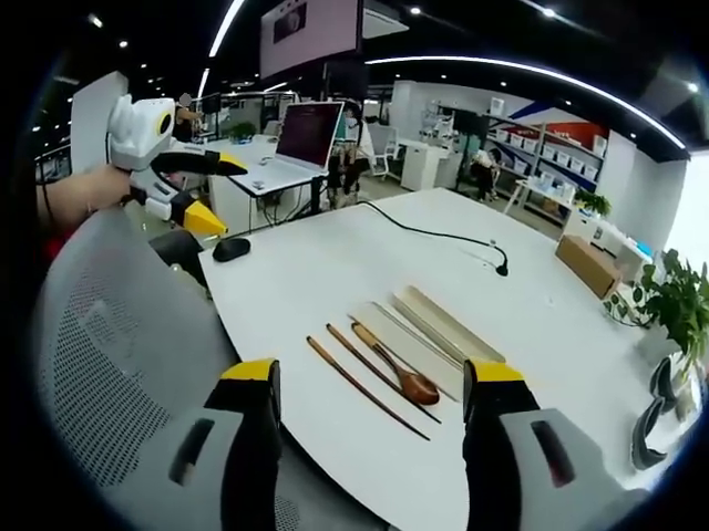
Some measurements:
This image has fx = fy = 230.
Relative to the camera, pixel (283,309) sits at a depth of 39.0cm.
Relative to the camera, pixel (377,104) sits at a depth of 542.2cm.
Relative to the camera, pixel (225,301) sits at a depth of 38.1cm.
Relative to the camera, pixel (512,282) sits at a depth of 54.2cm.
